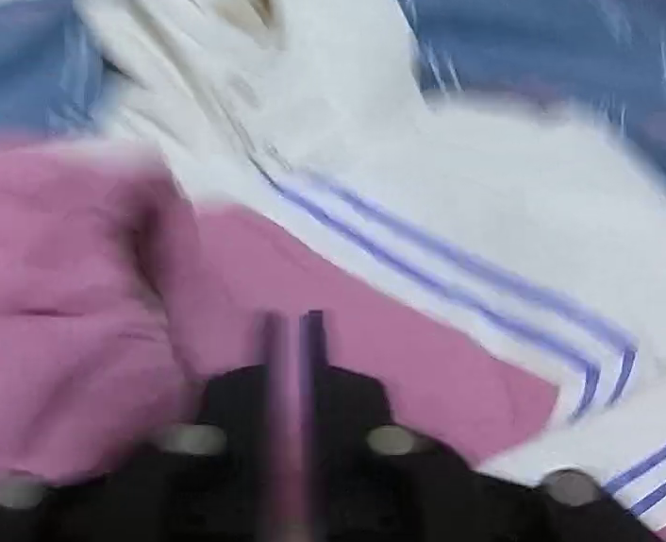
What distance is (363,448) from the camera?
85mm

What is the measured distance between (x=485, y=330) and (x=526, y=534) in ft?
0.726

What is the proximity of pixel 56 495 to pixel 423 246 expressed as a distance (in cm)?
26.0

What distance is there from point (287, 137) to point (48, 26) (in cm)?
27.2

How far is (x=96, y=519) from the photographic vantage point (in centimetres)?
6.4

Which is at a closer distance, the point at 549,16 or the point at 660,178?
the point at 660,178

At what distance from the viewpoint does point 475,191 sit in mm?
331

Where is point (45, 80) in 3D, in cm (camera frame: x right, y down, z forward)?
(-22.6, -14.5, 39.9)

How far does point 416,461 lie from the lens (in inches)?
3.14

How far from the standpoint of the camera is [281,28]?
370 millimetres

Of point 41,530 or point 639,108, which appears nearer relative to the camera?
point 41,530

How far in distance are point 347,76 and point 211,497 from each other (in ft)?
1.133

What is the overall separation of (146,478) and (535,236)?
0.925 ft

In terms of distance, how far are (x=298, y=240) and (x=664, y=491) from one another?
0.251 m

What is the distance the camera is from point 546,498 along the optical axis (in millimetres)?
73

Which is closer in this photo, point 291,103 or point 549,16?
point 291,103

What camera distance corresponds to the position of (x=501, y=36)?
1.719 ft

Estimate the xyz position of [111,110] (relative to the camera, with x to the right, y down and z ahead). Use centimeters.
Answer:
(-15.0, -10.6, 36.3)

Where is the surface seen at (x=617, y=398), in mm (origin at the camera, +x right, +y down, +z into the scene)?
(163, 78, 300)

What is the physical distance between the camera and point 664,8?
2.047 feet

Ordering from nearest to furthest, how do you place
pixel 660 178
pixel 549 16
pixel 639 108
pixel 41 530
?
pixel 41 530, pixel 660 178, pixel 639 108, pixel 549 16

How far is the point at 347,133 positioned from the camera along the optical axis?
37.6 centimetres

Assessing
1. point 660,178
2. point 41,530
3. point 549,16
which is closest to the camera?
point 41,530
